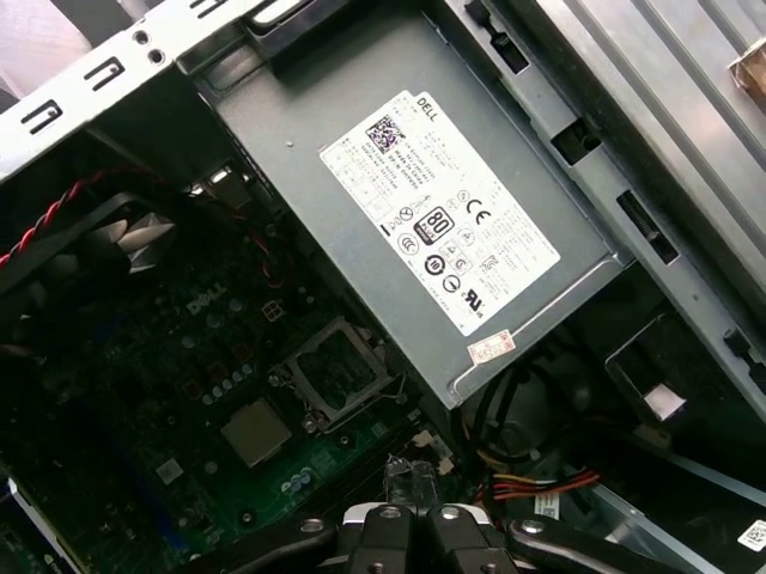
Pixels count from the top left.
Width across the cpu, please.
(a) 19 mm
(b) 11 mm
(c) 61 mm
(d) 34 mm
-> d
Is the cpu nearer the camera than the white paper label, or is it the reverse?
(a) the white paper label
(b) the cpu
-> a
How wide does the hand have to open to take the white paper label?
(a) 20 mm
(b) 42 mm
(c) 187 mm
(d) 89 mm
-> b
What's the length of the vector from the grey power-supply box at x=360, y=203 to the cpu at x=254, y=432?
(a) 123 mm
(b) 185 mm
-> b
